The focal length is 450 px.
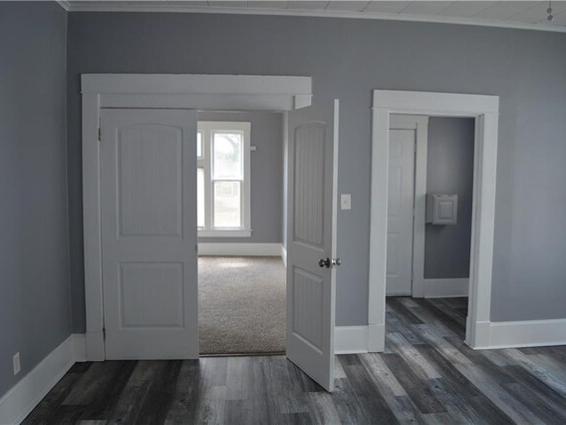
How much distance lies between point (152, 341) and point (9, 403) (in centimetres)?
112

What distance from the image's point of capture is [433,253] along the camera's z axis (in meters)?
5.32

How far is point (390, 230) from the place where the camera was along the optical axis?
523 centimetres

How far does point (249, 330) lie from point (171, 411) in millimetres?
1457

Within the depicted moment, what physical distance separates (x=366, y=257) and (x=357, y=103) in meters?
1.24

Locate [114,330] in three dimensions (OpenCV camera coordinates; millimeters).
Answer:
(-1313, 918, 3502)

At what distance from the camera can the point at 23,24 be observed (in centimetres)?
276

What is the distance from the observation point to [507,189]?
3.71 m

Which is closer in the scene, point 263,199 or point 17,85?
point 17,85

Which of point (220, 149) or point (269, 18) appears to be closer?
point (269, 18)

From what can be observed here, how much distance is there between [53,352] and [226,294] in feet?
8.12

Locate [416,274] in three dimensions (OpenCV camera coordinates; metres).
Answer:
(1.59, 0.74, 5.31)

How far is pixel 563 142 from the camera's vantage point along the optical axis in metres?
3.76

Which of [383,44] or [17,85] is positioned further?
[383,44]

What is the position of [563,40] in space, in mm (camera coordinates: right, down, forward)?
(2347, -1438, 3691)

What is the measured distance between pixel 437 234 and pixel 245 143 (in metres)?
3.87

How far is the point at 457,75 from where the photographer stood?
3.60m

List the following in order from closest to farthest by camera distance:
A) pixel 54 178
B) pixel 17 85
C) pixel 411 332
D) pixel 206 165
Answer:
pixel 17 85
pixel 54 178
pixel 411 332
pixel 206 165

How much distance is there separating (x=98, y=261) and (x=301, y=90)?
204cm

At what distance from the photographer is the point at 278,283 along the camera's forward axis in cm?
596

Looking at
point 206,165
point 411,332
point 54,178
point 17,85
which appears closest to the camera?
point 17,85

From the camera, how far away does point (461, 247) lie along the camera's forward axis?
5329mm

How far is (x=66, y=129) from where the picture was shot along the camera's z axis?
3375 millimetres
